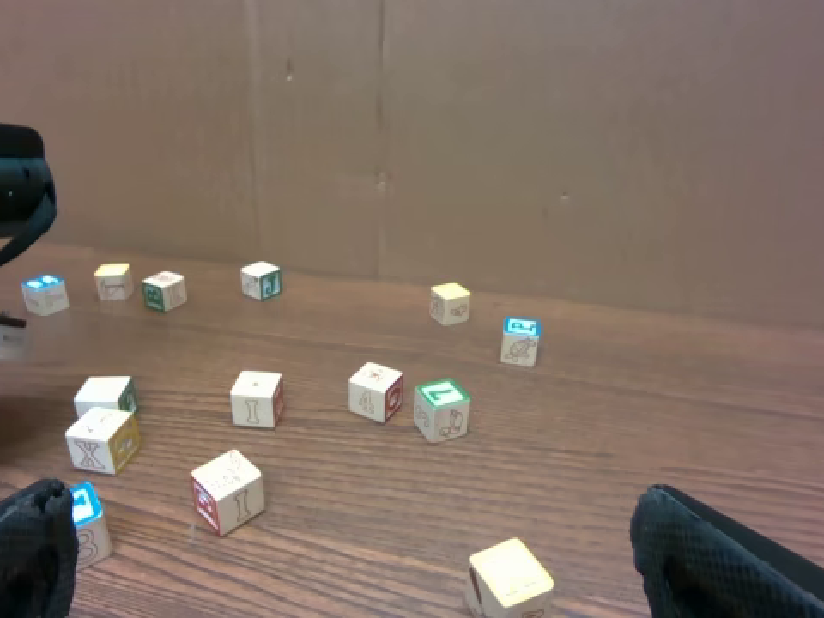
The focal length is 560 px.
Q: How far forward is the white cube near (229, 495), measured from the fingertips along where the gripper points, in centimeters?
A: 16.4 centimeters.
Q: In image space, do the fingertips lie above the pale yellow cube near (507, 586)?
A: Yes.
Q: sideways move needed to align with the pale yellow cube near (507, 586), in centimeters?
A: Right: 6.3 centimeters.
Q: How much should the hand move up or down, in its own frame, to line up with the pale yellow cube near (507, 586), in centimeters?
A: Down: 15.0 centimeters.
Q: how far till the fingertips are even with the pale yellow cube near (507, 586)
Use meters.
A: 0.106 meters.
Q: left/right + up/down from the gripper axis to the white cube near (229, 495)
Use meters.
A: Left: 0.078 meters and down: 0.151 meters.
